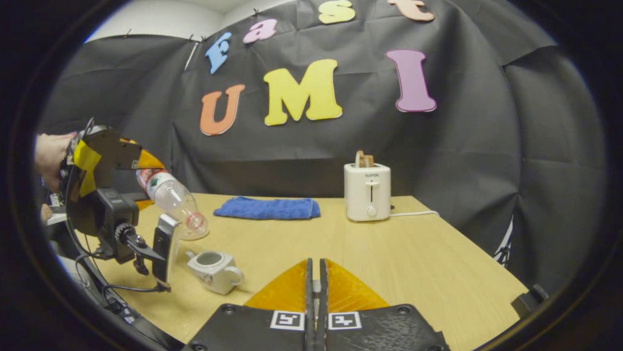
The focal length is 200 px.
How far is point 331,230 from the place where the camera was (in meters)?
0.47

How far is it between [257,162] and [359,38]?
80.0 cm

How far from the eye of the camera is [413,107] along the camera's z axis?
560 millimetres

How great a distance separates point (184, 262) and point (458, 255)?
52.8cm

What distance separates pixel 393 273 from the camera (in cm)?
24.7

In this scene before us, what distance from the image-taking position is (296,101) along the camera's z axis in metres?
0.76

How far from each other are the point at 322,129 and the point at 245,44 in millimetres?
828

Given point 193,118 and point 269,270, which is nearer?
point 269,270

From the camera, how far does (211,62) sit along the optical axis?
3.113 feet

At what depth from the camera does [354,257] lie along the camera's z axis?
0.32 m

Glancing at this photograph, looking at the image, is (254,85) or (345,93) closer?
(345,93)

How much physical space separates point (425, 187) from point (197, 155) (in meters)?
1.15

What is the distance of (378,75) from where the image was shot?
603mm

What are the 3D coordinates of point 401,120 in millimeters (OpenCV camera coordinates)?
(320, -225, 603)

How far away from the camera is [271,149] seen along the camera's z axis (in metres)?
0.81

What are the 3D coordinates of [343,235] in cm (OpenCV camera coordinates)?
(7.5, 16.1, 42.7)

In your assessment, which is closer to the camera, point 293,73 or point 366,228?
point 366,228

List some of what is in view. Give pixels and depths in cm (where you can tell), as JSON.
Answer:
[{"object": "water bottle", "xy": [174, 200]}, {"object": "teapot", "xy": [214, 271], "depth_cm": 19.6}, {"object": "table", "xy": [413, 255], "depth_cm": 29.2}]
